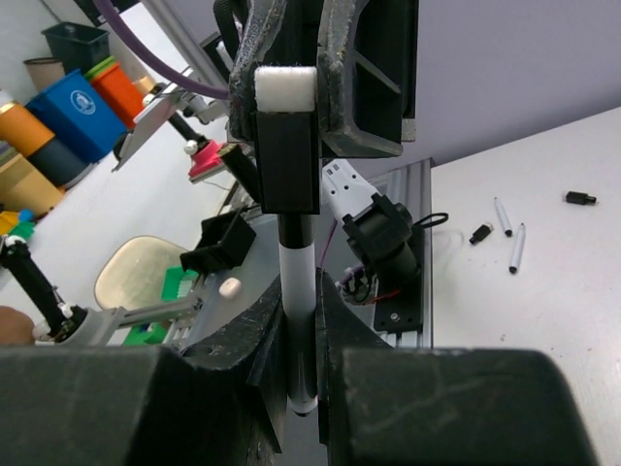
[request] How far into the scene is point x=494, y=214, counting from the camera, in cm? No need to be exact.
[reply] Close to 59 cm.
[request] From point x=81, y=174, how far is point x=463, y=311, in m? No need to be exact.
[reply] My estimate is 2.53 m.
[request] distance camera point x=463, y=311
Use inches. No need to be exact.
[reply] Roughly 20 in from the viewpoint.
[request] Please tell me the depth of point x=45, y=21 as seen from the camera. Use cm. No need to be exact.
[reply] 243 cm or so.
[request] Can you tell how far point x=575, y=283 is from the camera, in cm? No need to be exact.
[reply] About 45 cm.
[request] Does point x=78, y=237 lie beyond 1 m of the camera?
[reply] yes
